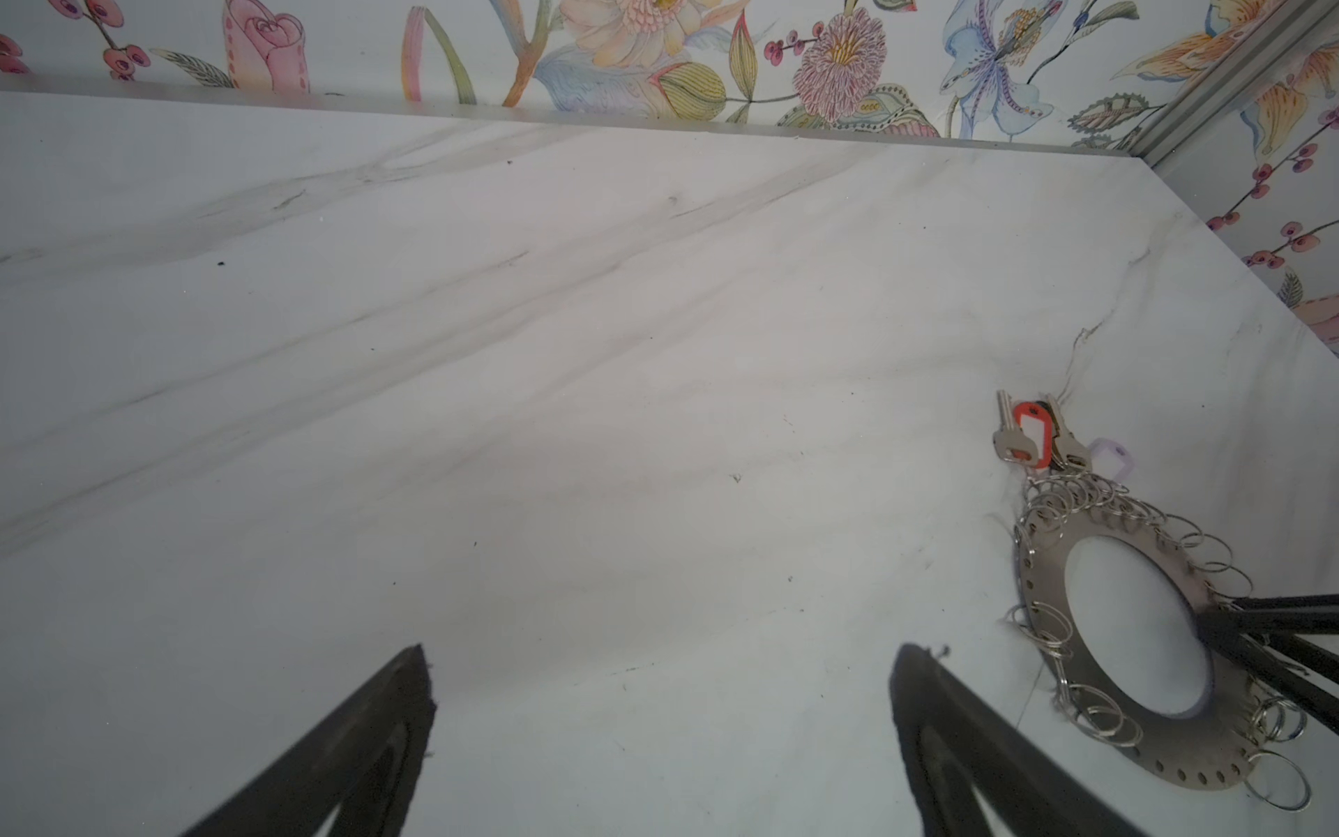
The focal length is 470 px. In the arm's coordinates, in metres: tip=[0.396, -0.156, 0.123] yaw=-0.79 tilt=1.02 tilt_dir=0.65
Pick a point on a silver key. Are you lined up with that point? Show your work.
Silver key: at (1015, 448)
Spot straight below the gripper: (601, 695)
Gap right in the image: about 0.257 m
Gap up in the image: about 0.126 m
Image right, in the arm's axes = (cos(yaw), sin(yaw)) = (cos(-0.79), sin(-0.79)) = (0.704, -0.710)
Image up, in the arm's axes = (-sin(yaw), cos(yaw)) = (0.710, 0.704)
Move = gap right * image right + gap up * image up = 0.257 * (0.704, -0.710) + 0.126 * (0.710, 0.704) = (0.270, -0.094) m
New position = tip + move = (0.396, -0.156) + (0.270, -0.094) = (0.666, -0.250) m
Length of the move = sqrt(0.270^2 + (-0.094)^2) = 0.286 m
Lined up (within 0.02 m)? 0.286 >= 0.02, so no
